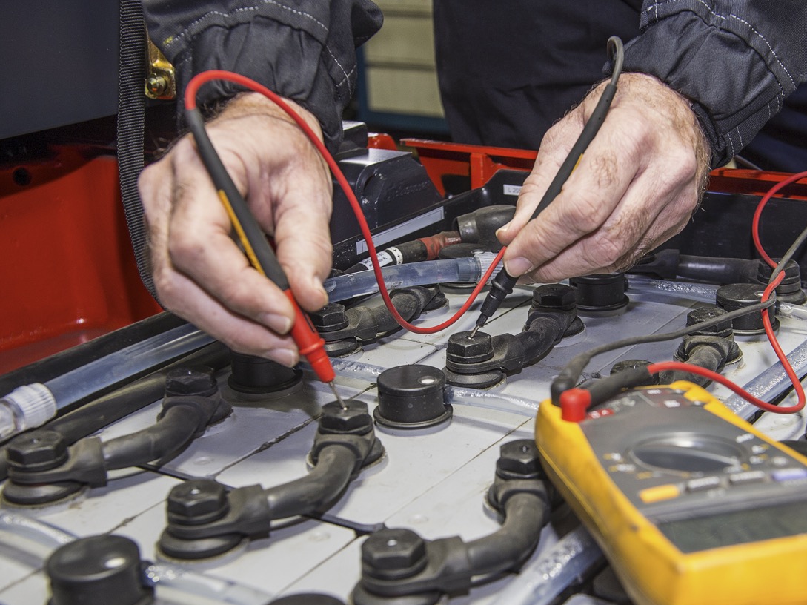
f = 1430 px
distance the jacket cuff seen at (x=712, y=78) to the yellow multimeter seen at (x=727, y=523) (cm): 39
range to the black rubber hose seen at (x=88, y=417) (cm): 76
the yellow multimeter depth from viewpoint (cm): 56
